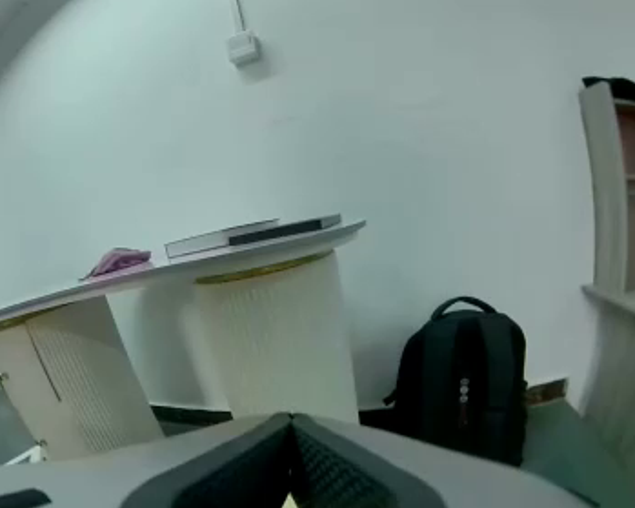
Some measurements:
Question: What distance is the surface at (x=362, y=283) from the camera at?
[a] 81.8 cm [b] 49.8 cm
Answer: a

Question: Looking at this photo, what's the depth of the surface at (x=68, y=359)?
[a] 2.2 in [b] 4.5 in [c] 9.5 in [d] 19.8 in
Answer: d

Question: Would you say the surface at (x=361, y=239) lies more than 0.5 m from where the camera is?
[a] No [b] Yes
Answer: b

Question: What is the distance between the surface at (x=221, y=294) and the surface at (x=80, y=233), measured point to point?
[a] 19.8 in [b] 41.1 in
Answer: b

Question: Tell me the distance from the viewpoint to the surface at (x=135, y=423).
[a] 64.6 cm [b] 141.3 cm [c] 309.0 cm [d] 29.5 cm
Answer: a

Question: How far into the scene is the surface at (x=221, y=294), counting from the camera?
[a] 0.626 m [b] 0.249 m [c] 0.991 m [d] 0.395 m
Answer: d

